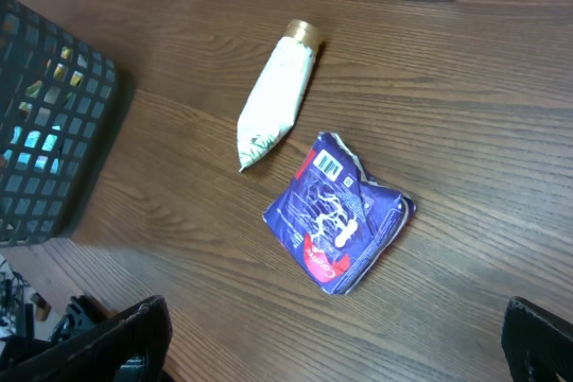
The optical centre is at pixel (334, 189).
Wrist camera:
Q1. How is the purple packet positioned relative to the gripper's fingertips? Answer with x, y, z in centimeters, where the camera axes are x right, y down, z forward.
A1. (0.2, -0.6, 24.9)

Q2. Vector, fingertips to the barcode label, camera axes x right, y down, z forward, centimeters.
A2. (-0.7, -6.1, 26.5)

